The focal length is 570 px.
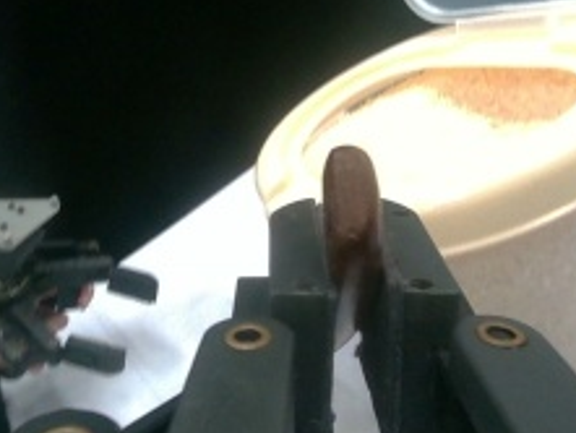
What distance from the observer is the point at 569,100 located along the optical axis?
0.854ft

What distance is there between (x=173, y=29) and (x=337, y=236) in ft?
4.12

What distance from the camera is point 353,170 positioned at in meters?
0.09

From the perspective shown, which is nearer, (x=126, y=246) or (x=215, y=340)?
(x=215, y=340)

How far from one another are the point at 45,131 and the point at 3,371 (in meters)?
0.83

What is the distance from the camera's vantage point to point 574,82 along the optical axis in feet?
0.82

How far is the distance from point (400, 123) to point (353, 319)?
25.2 cm

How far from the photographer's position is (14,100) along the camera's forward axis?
111.3 centimetres

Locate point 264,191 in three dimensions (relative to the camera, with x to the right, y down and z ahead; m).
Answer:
(-0.011, -0.012, 0.275)

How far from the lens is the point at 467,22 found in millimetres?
320

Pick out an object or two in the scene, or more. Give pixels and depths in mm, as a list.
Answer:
- spoon (347,196): 88 mm

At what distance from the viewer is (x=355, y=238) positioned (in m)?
0.09

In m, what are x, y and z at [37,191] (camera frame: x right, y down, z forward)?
(-0.524, -0.052, 1.183)

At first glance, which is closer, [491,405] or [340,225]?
[491,405]

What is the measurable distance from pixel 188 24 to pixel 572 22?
110.3cm

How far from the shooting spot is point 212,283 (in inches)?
20.68

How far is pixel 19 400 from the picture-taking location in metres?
0.49
